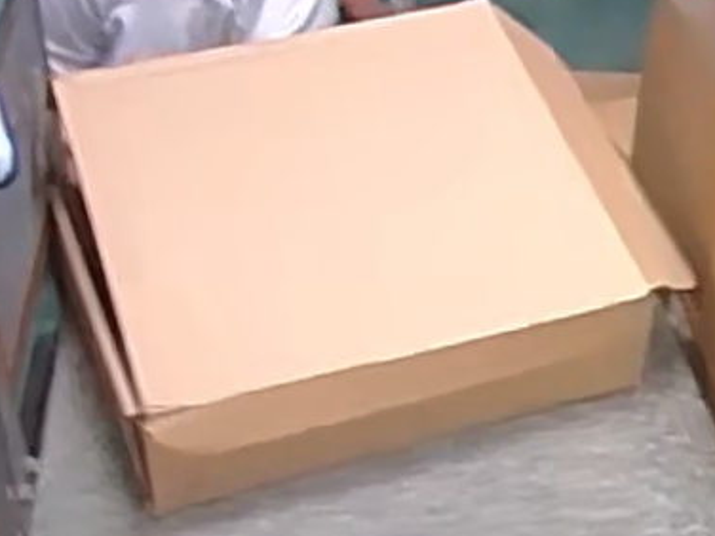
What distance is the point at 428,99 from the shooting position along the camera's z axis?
898 mm

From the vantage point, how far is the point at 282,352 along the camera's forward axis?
1031 mm

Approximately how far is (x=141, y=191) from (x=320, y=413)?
10.75 inches

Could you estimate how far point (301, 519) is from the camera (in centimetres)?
77.4

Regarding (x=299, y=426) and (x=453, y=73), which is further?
(x=453, y=73)

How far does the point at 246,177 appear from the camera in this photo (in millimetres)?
956

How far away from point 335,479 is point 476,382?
0.098 meters

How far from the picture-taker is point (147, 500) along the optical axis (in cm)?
78.2

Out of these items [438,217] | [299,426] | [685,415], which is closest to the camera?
[299,426]

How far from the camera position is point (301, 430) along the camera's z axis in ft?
2.504

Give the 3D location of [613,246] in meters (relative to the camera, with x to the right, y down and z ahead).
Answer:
(0.172, -0.015, 0.940)

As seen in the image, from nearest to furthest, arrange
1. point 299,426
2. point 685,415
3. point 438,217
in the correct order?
point 299,426, point 685,415, point 438,217

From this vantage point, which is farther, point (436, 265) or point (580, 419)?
point (436, 265)

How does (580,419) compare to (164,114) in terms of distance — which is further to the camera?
(164,114)

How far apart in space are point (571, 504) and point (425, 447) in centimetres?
9.0

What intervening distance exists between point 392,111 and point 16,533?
0.375 m

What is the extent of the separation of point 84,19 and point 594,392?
2.630ft

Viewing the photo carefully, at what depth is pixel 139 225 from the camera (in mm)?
975

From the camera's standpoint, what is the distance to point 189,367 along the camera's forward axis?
103.1 centimetres

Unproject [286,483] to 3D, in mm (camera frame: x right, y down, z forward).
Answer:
(-41, 124, 783)

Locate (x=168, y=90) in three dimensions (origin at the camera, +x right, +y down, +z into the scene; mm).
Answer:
(-126, -119, 905)

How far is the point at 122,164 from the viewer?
3.106 ft

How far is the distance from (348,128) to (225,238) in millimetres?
133
